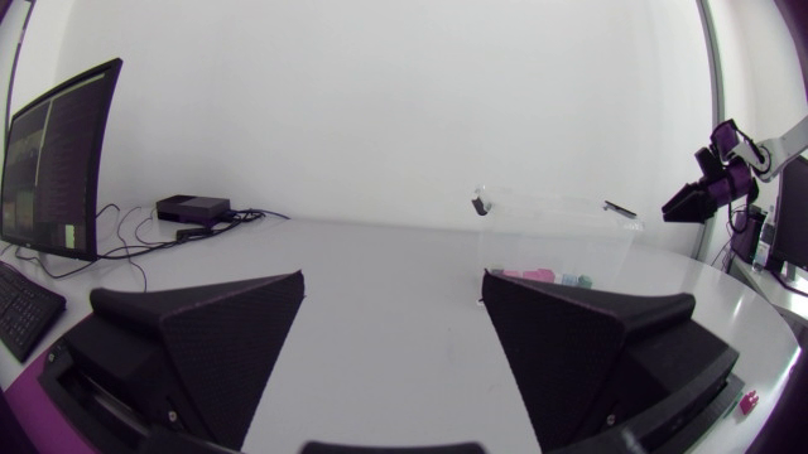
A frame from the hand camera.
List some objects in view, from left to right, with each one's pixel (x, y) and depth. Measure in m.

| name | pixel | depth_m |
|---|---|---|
| pink block | [544, 275] | 0.383 |
| clear plastic box | [547, 237] | 0.362 |

